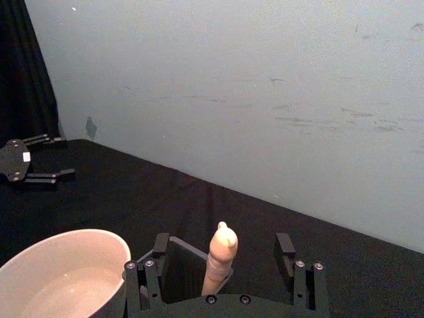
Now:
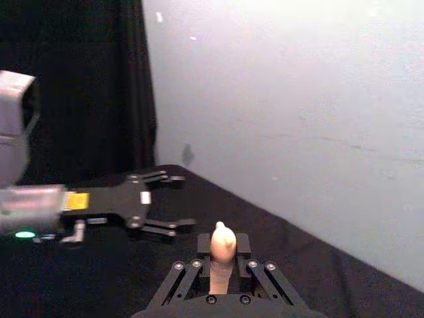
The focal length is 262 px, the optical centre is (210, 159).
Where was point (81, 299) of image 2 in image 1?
out of view
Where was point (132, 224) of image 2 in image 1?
[14, 179]
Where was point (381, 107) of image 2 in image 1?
[223, 66]
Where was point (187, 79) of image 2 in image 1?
[75, 51]
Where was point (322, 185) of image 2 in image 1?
[196, 135]
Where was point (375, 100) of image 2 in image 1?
[218, 61]
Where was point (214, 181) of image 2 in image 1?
[118, 147]
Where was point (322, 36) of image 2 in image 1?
[177, 7]
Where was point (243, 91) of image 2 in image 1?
[126, 60]
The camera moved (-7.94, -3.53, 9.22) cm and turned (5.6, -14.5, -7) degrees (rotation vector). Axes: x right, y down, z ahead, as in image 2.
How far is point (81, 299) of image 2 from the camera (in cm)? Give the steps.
Same point in image 1: out of view, so can't triangulate
Estimated depth: about 33.5 cm
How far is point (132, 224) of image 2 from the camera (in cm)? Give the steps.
Same point in image 1: (14, 179)
Lens distortion: small
Corrected for the turn = (14, 179) rotated by (-5.6, 14.5, 7) degrees = (99, 183)
Disparity in y = 183 - 224 = -41 px
Pixels from centre = 183 - 159 = 24 px
Depth = (focal length * move down - pixels from centre * move ahead) / disparity = (262 * (-3.53) - 24 * 9.22) / (-41) = (-924.86 - 221.28) / (-41) = -1146.14 / (-41) = 28.0 cm
